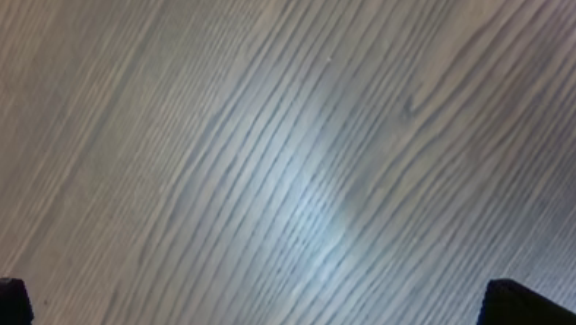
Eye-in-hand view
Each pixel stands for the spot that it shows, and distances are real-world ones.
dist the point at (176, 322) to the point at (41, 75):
0.24 meters
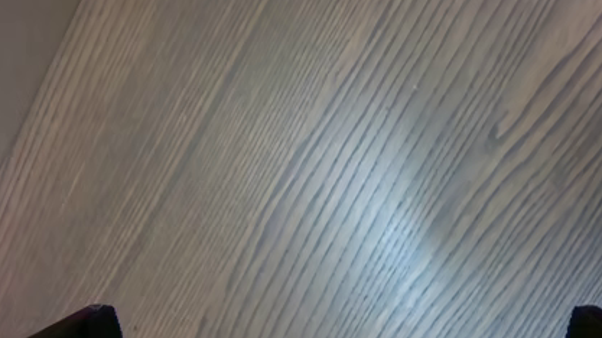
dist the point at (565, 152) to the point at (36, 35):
0.45 meters
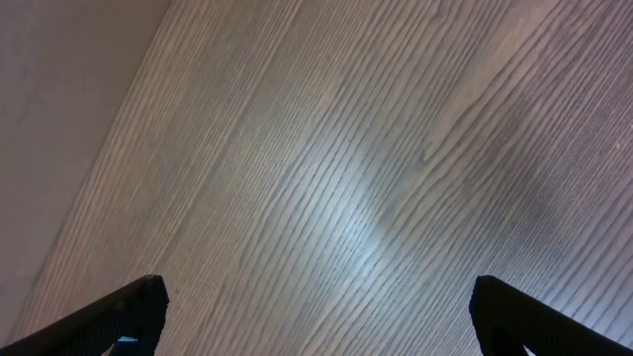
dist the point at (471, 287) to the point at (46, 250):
0.56 meters
